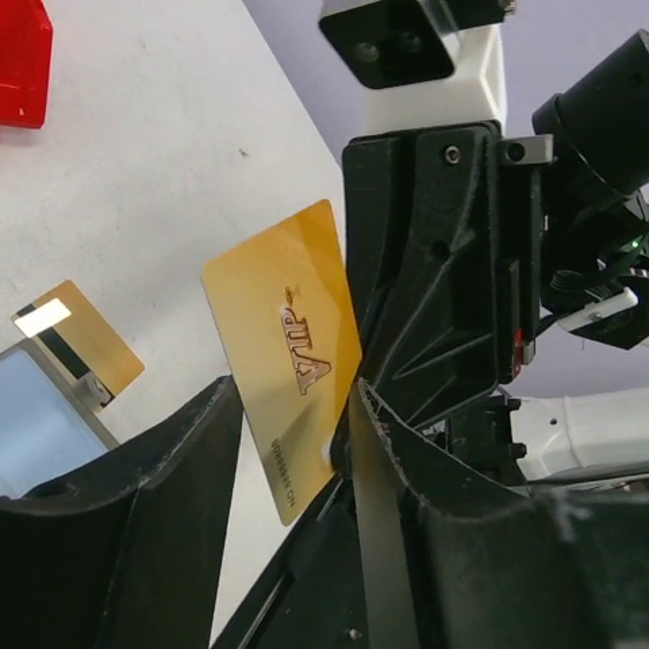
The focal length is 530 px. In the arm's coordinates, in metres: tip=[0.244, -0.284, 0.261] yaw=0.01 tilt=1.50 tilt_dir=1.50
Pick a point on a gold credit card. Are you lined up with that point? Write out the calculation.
Gold credit card: at (279, 290)
Going straight down, the gripper lands at: (284, 395)
Gap right in the picture ≈ -0.016 m
Gap up in the picture ≈ 0.022 m
Picture right, in the arm's axes = (cos(yaw), sin(yaw)) = (cos(0.01), sin(0.01)) = (1.000, 0.010)
Picture up, in the arm's axes = (-sin(yaw), cos(yaw)) = (-0.010, 1.000)
Move = gap right × picture right + gap up × picture up = -0.016 × (1.000, 0.010) + 0.022 × (-0.010, 1.000) = (-0.016, 0.022) m
Target = tip + move = (0.244, -0.284) + (-0.016, 0.022) = (0.228, -0.262) m
Length of the move = √((-0.016)² + 0.022²) = 0.027 m
Lined up (within 0.02 m)? 0.027 ≥ 0.02, so no
